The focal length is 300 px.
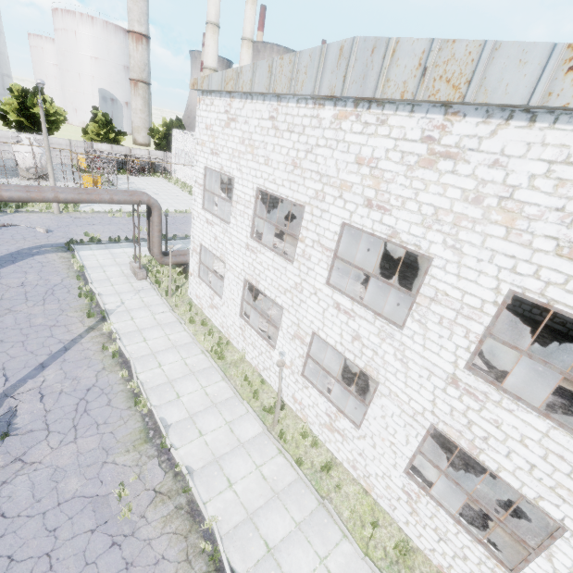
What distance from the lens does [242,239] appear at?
1305cm

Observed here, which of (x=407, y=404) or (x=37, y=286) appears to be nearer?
(x=407, y=404)

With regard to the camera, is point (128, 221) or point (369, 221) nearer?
point (369, 221)

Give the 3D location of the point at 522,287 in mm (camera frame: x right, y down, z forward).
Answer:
(4638, 20, 5827)

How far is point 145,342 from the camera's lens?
46.4 feet

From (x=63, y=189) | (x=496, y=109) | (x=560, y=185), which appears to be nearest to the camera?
(x=560, y=185)

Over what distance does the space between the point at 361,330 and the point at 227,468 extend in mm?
6217

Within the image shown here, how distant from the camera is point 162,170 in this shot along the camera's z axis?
51.4 meters

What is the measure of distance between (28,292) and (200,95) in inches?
537

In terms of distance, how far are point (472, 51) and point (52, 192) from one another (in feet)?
57.3

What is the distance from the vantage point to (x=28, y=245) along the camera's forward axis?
809 inches

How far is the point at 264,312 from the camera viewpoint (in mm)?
17756

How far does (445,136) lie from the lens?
21.1 feet

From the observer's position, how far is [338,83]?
7.88 metres

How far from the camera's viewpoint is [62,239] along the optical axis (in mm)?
22476

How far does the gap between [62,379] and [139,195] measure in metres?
10.5

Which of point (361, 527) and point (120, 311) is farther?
point (120, 311)

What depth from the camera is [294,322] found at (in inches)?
442

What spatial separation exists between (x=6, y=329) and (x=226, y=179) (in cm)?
1251

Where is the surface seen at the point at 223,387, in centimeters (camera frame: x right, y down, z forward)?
(-267, 429, 1255)

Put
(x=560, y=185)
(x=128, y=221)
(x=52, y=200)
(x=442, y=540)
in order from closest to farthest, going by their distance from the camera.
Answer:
(x=560, y=185) → (x=442, y=540) → (x=52, y=200) → (x=128, y=221)

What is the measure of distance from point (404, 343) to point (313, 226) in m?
4.57

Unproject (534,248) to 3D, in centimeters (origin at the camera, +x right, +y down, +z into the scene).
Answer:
(468, -71, 560)
